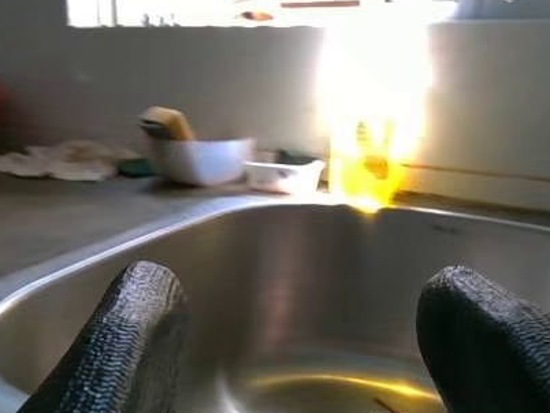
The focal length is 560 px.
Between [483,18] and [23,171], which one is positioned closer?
[483,18]

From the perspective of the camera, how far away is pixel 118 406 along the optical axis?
0.193 feet

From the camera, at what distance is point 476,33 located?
590 mm

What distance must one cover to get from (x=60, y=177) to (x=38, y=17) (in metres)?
0.315

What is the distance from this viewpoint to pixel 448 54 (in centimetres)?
60.7

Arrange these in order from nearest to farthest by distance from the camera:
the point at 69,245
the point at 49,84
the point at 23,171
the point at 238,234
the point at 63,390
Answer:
the point at 63,390 → the point at 69,245 → the point at 238,234 → the point at 23,171 → the point at 49,84

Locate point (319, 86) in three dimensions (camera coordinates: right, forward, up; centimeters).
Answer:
(5.3, 67.9, 14.3)

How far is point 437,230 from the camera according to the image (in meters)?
0.585

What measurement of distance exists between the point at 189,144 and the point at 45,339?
1.059 feet

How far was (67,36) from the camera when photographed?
2.770ft

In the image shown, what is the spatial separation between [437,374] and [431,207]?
52.4 centimetres

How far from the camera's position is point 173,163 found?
0.645 m

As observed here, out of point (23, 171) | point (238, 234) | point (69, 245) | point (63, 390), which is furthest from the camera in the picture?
point (23, 171)

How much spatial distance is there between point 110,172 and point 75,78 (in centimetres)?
22.0

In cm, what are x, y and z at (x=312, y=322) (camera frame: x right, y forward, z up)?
(4.2, 62.0, -13.0)

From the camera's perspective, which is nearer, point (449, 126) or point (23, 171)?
point (449, 126)

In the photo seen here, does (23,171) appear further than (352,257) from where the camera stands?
Yes

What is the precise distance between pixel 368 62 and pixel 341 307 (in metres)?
0.279

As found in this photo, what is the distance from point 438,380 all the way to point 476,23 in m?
0.567

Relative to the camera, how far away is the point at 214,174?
64.8 cm

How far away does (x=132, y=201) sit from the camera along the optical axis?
0.583m

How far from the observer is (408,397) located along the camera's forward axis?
588mm

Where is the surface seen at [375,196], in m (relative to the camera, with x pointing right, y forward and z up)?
(0.108, 0.608, 0.010)
